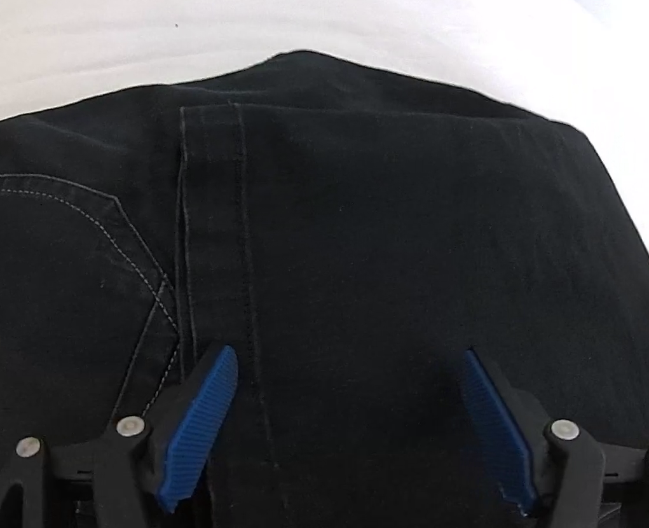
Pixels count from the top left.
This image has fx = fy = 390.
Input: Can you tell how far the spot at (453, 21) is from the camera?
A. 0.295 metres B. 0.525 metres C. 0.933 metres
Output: A
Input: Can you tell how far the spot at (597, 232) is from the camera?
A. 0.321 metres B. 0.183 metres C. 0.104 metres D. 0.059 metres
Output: B
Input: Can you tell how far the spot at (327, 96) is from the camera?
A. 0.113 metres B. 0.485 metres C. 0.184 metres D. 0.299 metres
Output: C
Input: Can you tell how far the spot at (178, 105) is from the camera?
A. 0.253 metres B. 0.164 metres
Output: B
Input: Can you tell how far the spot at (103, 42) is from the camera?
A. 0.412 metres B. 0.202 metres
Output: B
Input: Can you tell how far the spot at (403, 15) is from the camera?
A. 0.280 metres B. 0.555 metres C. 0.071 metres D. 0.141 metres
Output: A
